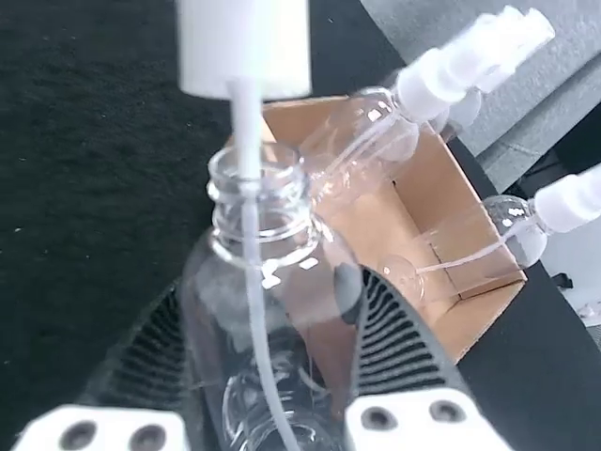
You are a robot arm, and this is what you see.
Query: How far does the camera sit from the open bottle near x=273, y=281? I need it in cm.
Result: 10.3 centimetres.
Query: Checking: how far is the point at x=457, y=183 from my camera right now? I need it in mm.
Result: 297 millimetres.
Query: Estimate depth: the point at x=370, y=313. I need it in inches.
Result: 4.4 inches.
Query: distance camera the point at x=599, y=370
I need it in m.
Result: 0.387 metres.
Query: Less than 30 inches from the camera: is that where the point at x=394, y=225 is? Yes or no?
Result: Yes.
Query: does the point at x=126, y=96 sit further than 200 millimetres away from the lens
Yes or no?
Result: Yes.
